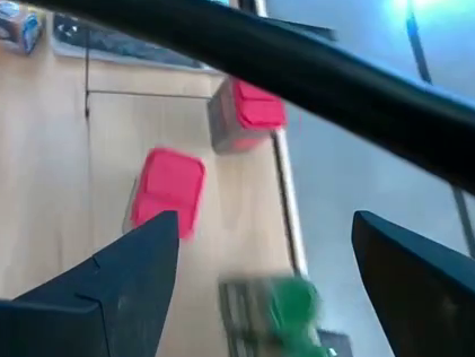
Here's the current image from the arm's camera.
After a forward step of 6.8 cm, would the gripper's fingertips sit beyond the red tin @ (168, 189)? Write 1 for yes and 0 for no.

0

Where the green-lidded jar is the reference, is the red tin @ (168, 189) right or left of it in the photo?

left

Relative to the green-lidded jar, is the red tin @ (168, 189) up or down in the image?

up

